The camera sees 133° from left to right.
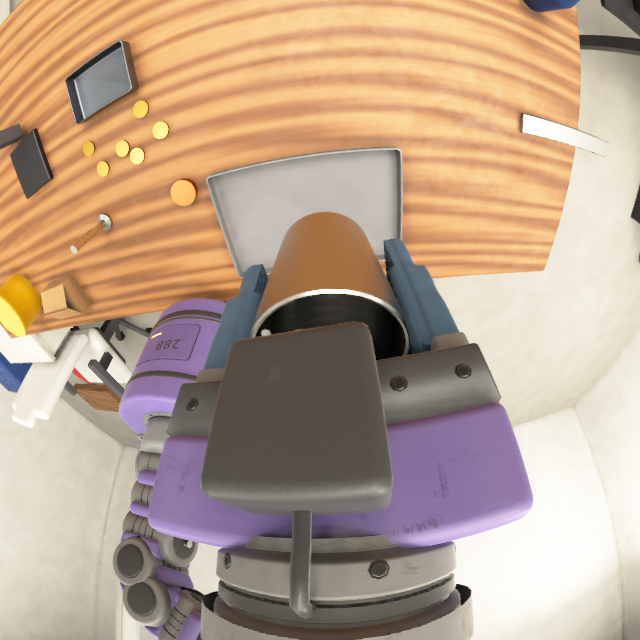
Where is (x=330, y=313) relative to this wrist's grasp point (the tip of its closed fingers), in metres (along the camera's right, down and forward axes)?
(0.003, 0.024, 0.015)

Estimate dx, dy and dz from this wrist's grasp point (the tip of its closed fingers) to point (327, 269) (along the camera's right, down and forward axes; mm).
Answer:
(-1, 9, -57)

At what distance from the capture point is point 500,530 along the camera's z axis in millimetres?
2504

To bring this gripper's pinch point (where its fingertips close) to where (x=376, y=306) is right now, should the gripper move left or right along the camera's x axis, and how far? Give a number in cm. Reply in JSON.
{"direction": "right", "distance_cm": 2.7}

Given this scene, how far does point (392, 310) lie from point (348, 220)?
0.252 feet

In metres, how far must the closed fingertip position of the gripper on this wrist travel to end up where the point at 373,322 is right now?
0.039

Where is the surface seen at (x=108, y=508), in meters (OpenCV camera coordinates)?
(-3.929, 3.502, 3.201)

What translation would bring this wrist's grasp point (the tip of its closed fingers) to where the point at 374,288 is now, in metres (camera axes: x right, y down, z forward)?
(0.015, 0.017, -0.060)

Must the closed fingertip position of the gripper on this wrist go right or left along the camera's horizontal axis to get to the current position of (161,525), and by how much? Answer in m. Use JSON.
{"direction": "left", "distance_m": 0.044}

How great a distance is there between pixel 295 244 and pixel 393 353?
0.068 metres

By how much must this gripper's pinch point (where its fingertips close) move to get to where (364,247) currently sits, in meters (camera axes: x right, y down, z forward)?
(0.017, -0.006, -0.029)

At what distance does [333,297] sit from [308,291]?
0.092m

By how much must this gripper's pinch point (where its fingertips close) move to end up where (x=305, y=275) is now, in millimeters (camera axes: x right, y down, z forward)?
(-9, 12, -58)

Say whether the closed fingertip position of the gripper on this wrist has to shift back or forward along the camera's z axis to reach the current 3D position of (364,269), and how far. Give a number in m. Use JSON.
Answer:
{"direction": "back", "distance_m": 0.051}

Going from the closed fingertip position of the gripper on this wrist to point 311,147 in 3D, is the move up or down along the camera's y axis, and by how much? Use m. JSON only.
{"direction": "up", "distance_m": 0.281}

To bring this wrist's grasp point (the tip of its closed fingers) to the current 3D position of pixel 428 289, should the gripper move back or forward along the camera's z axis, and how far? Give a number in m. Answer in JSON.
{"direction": "back", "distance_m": 0.051}

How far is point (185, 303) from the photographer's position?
1.854 ft

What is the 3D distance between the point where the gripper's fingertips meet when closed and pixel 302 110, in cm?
40.1

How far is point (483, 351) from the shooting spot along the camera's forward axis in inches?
83.30

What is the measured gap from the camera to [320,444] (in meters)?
0.039
